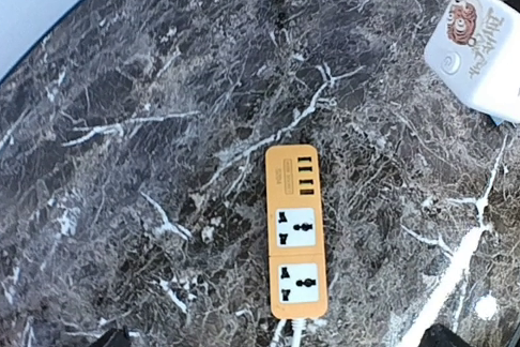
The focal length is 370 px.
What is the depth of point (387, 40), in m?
0.429
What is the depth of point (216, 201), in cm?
36.1
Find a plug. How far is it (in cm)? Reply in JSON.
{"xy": [485, 48], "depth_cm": 15.7}
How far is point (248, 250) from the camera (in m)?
0.344
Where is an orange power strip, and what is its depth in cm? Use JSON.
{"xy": [299, 292], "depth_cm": 30.0}
